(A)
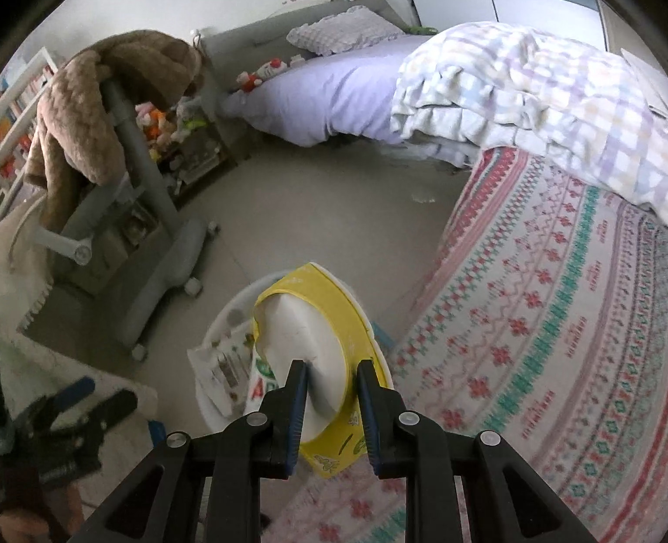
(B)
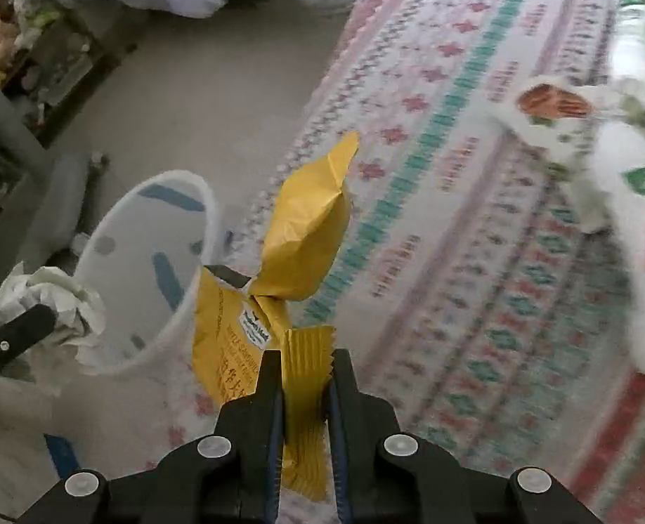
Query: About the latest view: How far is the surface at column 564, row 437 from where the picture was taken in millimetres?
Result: Its depth is about 152 mm.
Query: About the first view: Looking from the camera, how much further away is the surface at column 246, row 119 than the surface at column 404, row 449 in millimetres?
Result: It's 1014 mm deeper.
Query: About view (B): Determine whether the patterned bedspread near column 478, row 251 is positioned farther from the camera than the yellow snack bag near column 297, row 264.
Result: yes
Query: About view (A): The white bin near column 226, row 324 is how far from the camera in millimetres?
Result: The camera is 280 mm from the white bin near column 226, row 324.
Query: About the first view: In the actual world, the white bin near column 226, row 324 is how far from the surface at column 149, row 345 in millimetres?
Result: I get 725 mm.
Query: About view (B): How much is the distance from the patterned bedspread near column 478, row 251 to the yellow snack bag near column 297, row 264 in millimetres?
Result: Straight line: 117 mm.
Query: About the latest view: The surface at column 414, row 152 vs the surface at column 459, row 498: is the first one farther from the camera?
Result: yes
